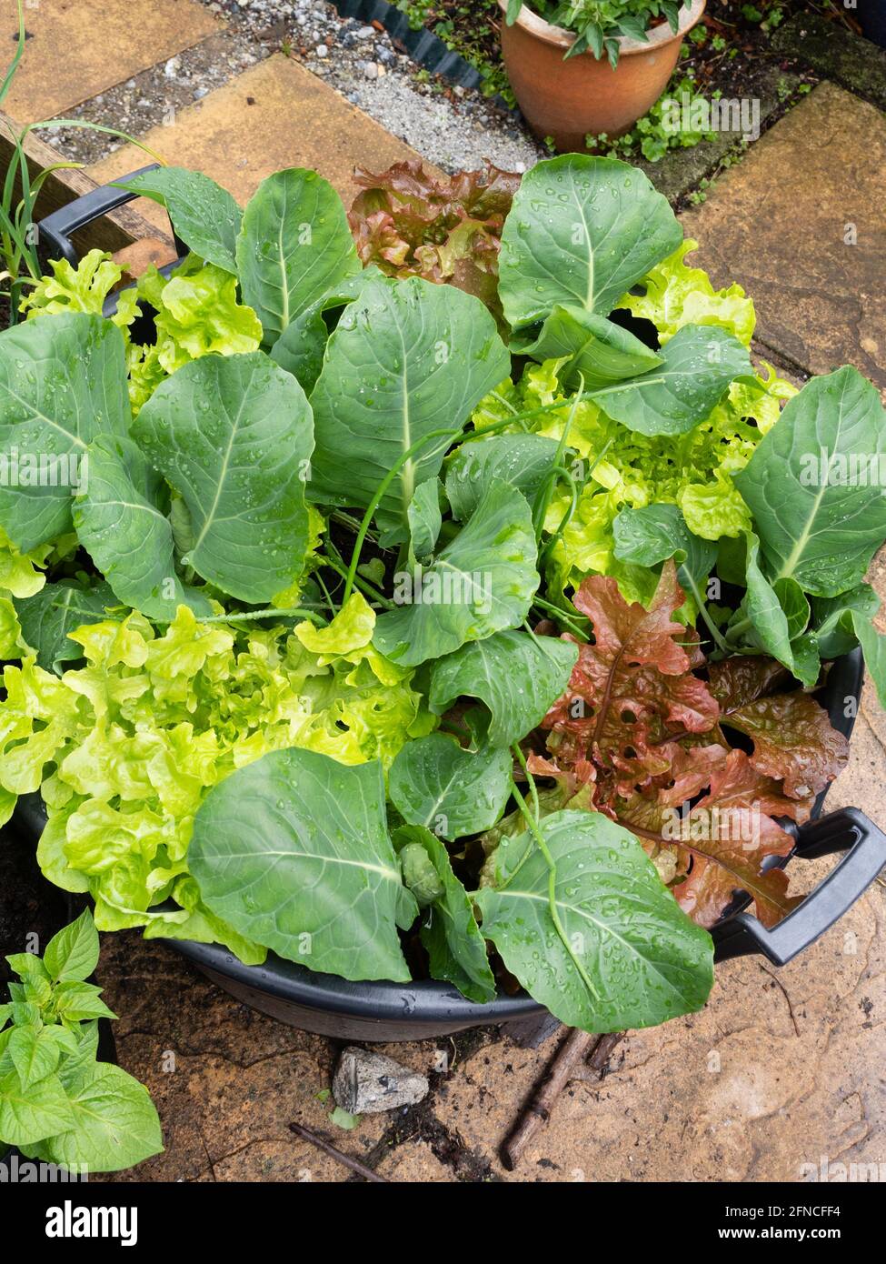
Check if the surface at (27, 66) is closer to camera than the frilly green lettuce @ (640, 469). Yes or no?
no
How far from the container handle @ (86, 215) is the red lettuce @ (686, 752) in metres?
0.505 metres
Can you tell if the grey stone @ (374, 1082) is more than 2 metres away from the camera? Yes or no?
no
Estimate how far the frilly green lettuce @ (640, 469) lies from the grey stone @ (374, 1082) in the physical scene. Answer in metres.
0.456 metres
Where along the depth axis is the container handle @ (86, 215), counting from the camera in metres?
0.976 metres
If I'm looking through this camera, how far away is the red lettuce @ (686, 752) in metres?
0.897 metres
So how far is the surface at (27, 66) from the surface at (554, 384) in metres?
0.745 metres
